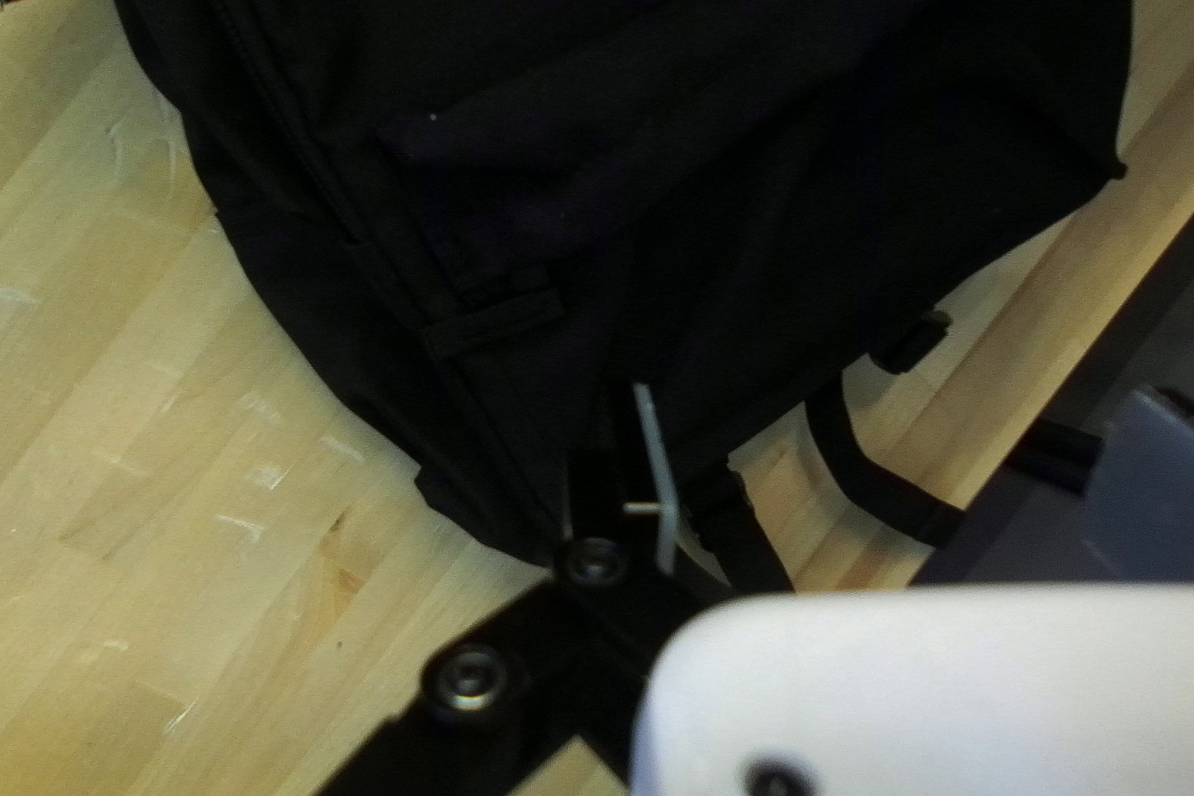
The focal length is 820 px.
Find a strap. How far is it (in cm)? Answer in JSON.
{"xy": [722, 514], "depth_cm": 39.0}
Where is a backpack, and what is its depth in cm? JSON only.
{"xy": [539, 166], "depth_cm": 25.3}
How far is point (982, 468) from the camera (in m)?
0.466
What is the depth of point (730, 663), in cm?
8.3
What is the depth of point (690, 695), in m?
0.081
